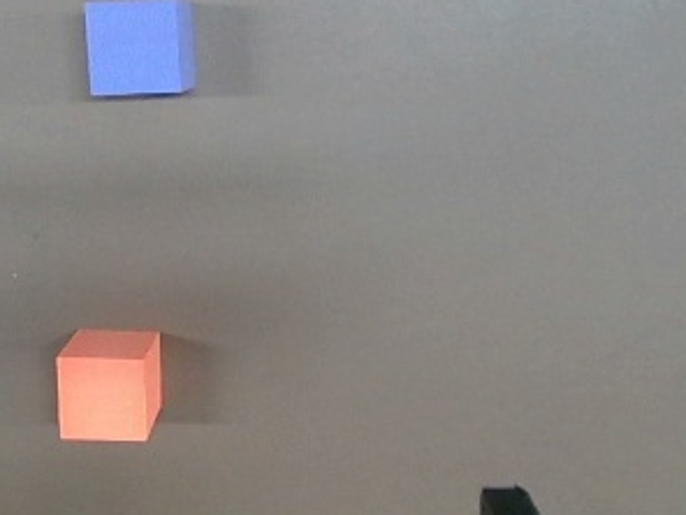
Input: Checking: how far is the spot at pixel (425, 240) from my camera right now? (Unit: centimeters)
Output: 65.2
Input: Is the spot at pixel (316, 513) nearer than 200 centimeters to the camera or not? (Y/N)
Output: Y
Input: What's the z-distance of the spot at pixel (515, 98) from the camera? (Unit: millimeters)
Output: 626
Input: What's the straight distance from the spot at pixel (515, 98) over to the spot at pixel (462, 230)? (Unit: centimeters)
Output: 10.0
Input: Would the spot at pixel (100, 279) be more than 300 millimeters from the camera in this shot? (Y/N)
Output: Y
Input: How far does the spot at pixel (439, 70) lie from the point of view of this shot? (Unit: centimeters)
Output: 62.1
